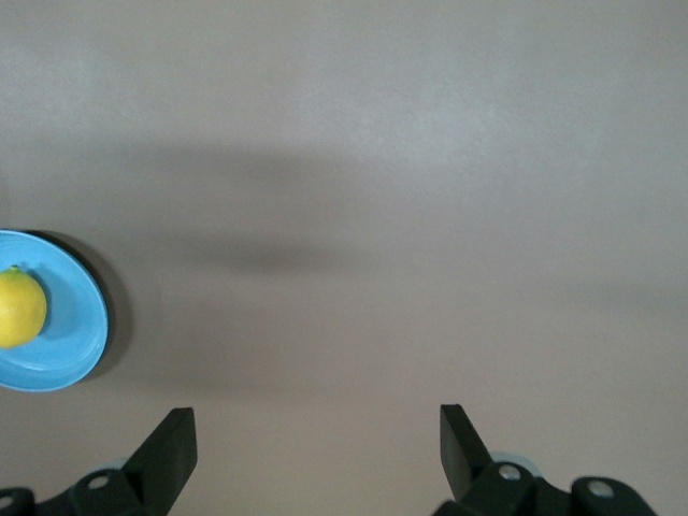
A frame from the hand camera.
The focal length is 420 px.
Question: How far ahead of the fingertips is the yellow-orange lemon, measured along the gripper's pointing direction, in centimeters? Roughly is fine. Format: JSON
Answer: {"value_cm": 28}

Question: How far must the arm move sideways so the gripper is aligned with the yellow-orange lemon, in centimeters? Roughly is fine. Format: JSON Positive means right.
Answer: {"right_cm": -33}

